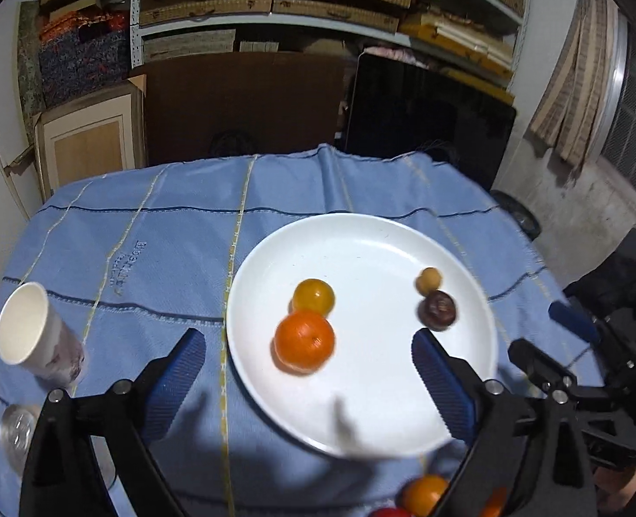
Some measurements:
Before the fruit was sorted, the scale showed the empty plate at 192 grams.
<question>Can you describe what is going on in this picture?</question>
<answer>Two black gripper arms reach over a table with a blue denim-look cloth, where a white plate holds several small round fruits and a paper cup stands to the left.</answer>
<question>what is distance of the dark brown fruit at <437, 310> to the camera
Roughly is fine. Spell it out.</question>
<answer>twenty-four centimetres</answer>
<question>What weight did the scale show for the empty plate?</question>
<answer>192 grams</answer>
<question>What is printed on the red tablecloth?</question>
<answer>The tablecloth is blue, not red.</answer>
